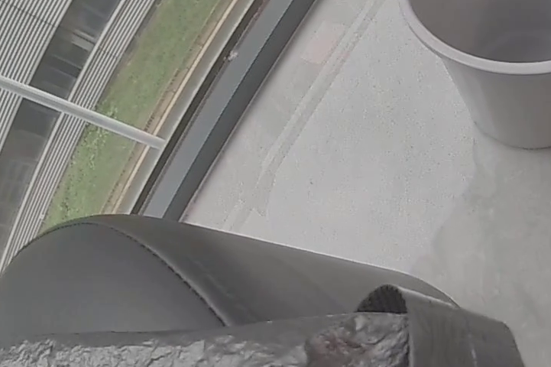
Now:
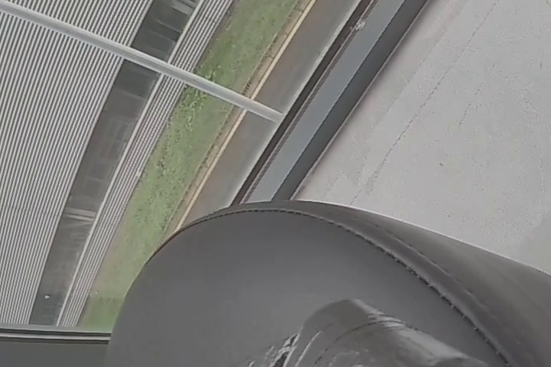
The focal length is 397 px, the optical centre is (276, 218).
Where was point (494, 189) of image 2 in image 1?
[362, 202]
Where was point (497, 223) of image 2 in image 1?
[367, 233]
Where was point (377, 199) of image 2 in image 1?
[256, 221]
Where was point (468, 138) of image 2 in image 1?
[336, 156]
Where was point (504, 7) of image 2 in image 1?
[366, 31]
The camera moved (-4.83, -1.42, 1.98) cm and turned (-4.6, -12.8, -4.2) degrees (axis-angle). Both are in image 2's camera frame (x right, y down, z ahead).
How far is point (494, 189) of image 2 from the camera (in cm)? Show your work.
In image 1: (362, 202)
Lens distortion: too large to triangulate
Depth ≈ 50.3 cm
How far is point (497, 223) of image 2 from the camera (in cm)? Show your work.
In image 1: (367, 233)
Lens distortion: too large to triangulate
Depth ≈ 49.3 cm
